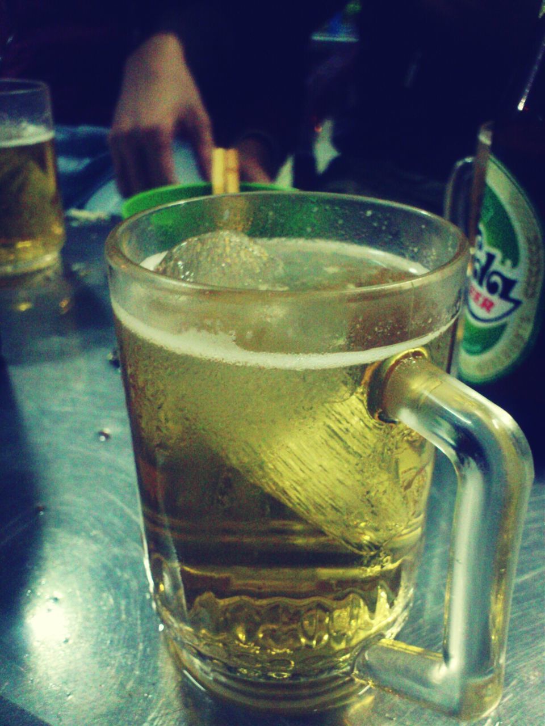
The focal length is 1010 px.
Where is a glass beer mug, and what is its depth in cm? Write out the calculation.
Pixel: (313, 446)
Edges: (244, 195), (378, 685)
Apparent span = √((378 − 244)² + (685 − 195)²) = 508 px
Actual span ≈ 12.0 cm
Depth = focal length × actual span ÷ apparent span = 1010 × 12.0 ÷ 508 = 23.9 cm
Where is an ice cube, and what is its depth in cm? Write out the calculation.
Pixel: (223, 261)
Edges: (166, 256), (282, 269)
Apparent span = √((282 − 166)² + (269 − 256)²) = 117 px
Actual span ≈ 3.0 cm
Depth = focal length × actual span ÷ apparent span = 1010 × 3.0 ÷ 117 = 25.9 cm
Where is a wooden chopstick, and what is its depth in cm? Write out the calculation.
Pixel: (225, 171)
Edges: (225, 149), (225, 193)
Apparent span = 193 − 149 = 44 px
Actual span ≈ 1.9 cm
Depth = focal length × actual span ÷ apparent span = 1010 × 1.9 ÷ 44 = 43.6 cm
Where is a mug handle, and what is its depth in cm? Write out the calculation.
Pixel: (472, 539)
Edges: (460, 382), (460, 716)
Apparent span = 716 − 382 = 334 px
Actual span ≈ 7.2 cm
Depth = focal length × actual span ÷ apparent span = 1010 × 7.2 ÷ 334 = 21.8 cm
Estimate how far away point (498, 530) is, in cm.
21.4
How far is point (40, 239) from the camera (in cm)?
55.1
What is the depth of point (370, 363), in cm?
22.6
